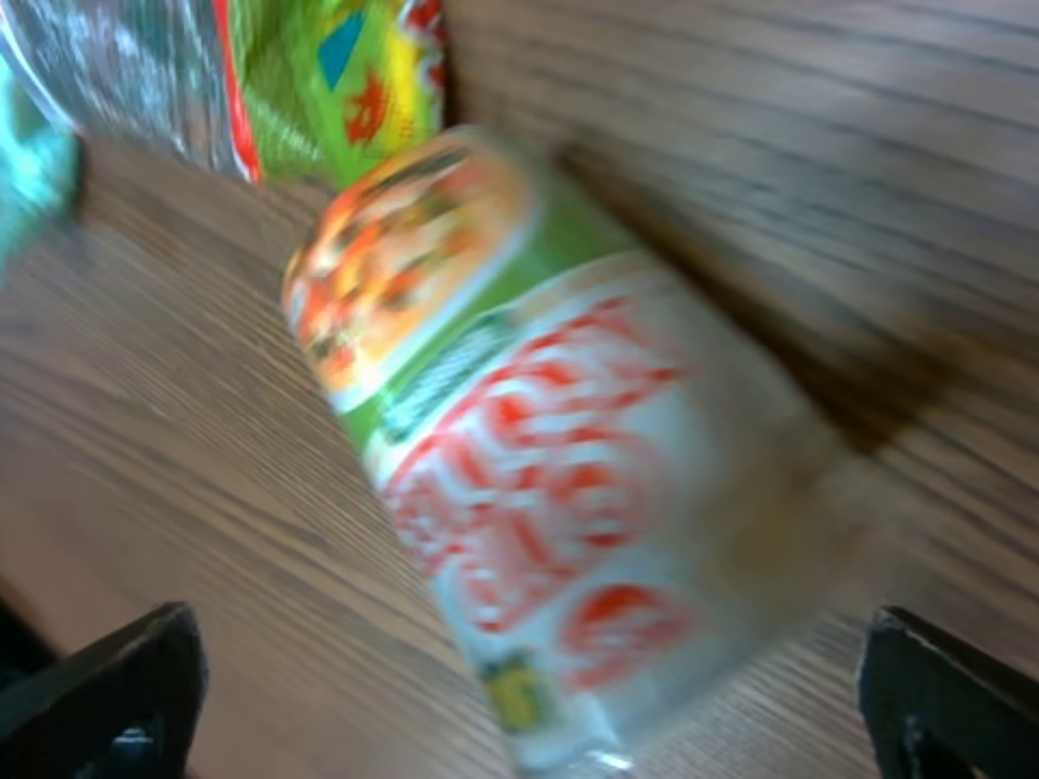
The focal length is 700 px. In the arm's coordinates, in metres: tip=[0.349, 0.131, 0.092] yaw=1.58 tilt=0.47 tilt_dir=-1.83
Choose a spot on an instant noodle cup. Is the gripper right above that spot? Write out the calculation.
Instant noodle cup: at (600, 451)
Where the gripper would land: (583, 571)
Error right in the picture ~ -0.001 m
Error up in the picture ~ 0.017 m
Picture right, in the arm's axes = (cos(yaw), sin(yaw)) = (cos(1.58), sin(1.58)) = (-0.009, 1.000)
Picture up, in the arm's axes = (-sin(yaw), cos(yaw)) = (-1.000, -0.009)
Move = error right * picture right + error up * picture up = -0.001 * (-0.009, 1.000) + 0.017 * (-1.000, -0.009) = (-0.017, -0.001) m
New position = tip + move = (0.349, 0.131) + (-0.017, -0.001) = (0.332, 0.130) m
Length of the move = sqrt((-0.017)**2 + (-0.001)**2) = 0.017 m
Lined up (within 0.02 m)? 0.017 < 0.02, so yes
